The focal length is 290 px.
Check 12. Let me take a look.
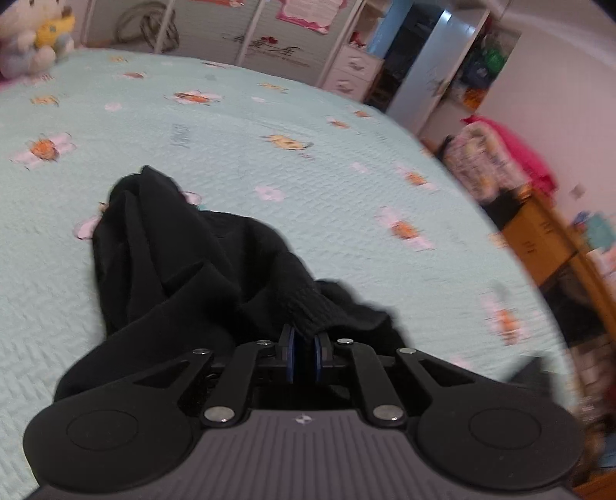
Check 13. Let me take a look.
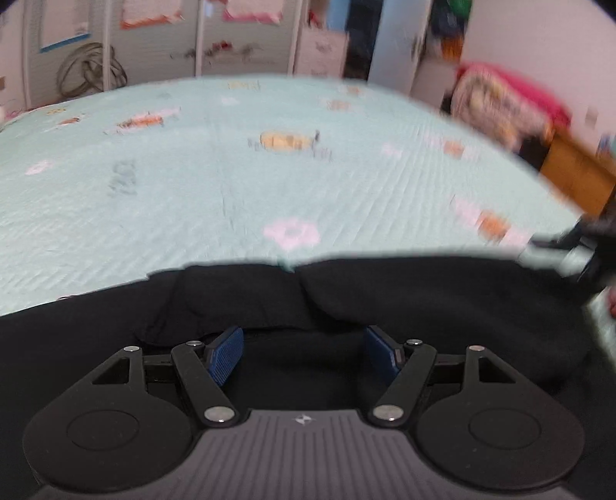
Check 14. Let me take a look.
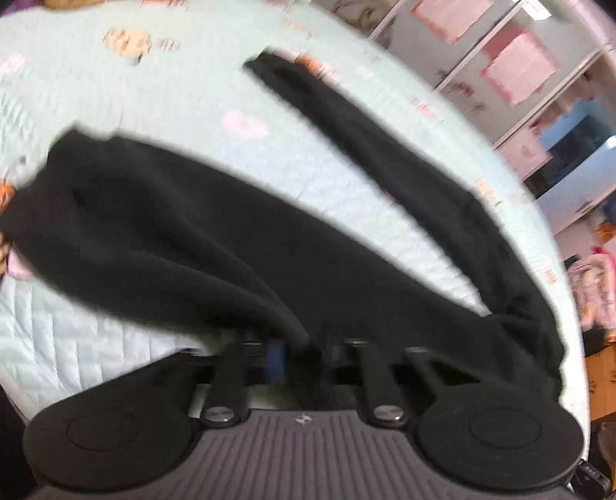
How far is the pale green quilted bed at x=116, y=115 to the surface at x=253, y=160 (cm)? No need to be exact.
That's roughly 15 centimeters.
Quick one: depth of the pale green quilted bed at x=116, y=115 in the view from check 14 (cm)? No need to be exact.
Maybe 20 centimeters.
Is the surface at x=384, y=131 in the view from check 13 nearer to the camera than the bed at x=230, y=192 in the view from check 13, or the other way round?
The bed at x=230, y=192 in the view from check 13 is nearer.
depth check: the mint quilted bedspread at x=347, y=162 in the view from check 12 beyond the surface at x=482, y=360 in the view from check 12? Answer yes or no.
yes
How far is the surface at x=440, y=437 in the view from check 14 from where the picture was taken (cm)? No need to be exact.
I'd estimate 5 centimeters.
